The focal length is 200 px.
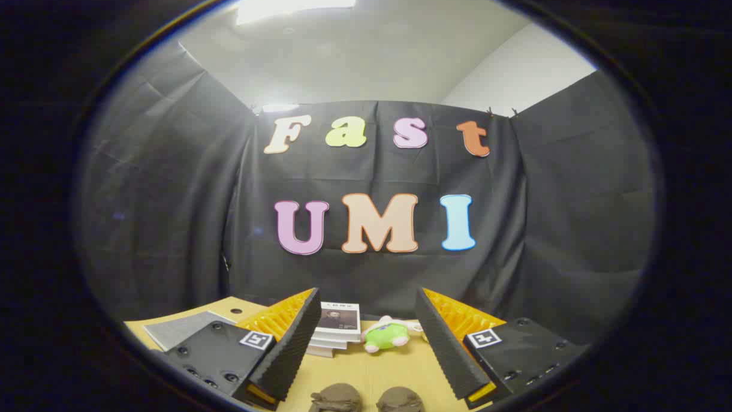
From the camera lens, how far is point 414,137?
3.435 feet

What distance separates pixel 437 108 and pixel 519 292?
138.0cm

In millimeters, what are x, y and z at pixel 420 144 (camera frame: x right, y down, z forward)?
(304, -403, 1033)

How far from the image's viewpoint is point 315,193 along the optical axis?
1.008 meters

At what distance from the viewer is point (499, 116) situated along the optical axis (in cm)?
103.8

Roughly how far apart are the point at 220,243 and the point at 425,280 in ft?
3.633

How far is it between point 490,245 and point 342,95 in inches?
87.82

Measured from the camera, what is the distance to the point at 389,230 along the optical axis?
933mm

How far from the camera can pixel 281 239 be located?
958 mm

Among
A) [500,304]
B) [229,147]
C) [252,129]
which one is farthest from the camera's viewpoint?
[252,129]

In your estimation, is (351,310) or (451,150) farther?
(451,150)

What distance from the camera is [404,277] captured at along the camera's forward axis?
86.7 centimetres

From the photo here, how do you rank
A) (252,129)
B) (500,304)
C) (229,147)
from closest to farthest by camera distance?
(500,304), (229,147), (252,129)

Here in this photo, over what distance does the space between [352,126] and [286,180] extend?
0.531 metres

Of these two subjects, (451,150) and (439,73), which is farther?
(439,73)

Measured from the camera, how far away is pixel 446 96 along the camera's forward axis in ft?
6.370

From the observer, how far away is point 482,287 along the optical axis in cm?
77.3

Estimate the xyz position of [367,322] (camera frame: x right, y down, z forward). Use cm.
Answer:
(0.2, 52.1, 64.0)

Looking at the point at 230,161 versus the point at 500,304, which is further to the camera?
the point at 230,161

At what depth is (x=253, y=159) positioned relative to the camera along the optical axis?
1.074 meters

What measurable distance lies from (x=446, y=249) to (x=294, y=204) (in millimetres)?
813

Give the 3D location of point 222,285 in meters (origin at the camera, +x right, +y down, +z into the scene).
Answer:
(-0.813, 0.495, 0.795)

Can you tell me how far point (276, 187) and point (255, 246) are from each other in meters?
0.396
